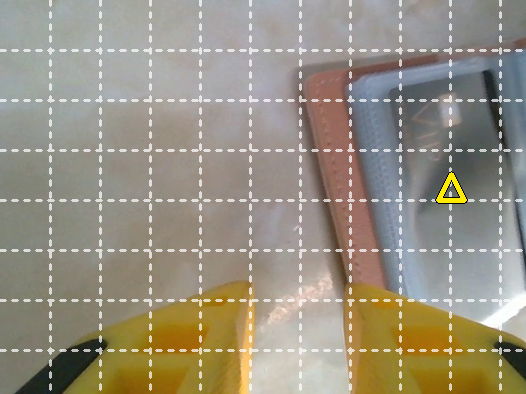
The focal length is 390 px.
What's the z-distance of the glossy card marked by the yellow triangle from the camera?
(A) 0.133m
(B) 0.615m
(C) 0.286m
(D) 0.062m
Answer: (A) 0.133m
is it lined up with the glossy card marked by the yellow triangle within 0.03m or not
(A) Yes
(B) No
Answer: (B) No
